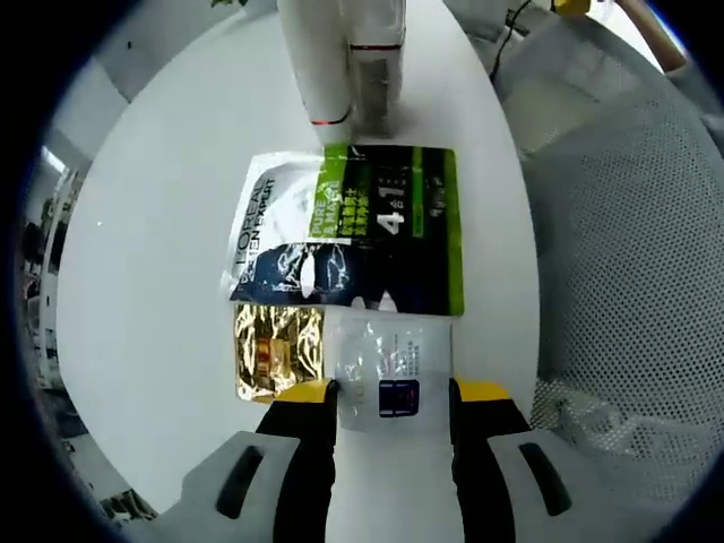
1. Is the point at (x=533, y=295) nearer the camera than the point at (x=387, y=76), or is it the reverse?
point at (x=387, y=76)
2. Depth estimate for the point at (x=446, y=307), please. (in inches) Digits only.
5.3
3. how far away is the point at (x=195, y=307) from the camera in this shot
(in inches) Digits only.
5.3
